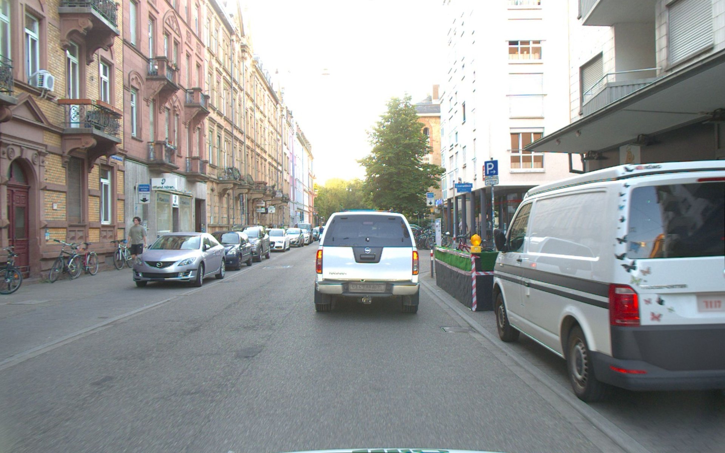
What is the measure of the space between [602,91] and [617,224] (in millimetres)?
10505

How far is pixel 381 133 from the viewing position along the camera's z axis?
53828 mm

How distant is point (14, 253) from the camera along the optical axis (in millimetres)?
14902

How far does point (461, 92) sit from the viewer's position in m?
41.0

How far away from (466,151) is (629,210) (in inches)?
1370

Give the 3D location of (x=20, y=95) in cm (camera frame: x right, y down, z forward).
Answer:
(-947, -331, 1661)

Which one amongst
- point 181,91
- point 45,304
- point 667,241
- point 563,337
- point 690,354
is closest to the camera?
point 690,354

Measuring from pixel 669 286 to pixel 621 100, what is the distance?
8.32 meters

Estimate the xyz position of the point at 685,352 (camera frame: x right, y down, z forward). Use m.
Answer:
(2.40, 0.93, 4.63)

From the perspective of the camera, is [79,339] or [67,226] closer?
[79,339]

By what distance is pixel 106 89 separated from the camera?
911 inches

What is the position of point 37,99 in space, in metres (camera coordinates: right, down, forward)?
(-9.50, -3.37, 17.53)

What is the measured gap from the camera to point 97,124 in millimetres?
19282

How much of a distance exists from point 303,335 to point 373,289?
1.74 m

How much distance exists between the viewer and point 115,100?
76.1 ft

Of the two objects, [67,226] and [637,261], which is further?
[67,226]

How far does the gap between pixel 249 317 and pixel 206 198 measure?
27.6 m

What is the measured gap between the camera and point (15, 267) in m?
15.0

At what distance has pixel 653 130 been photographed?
14638 millimetres

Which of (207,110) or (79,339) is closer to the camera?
(79,339)

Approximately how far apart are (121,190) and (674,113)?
19.3 m

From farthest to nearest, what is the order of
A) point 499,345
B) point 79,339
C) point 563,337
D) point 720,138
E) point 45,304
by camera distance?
point 45,304 → point 720,138 → point 79,339 → point 499,345 → point 563,337

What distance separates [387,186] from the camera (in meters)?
55.0
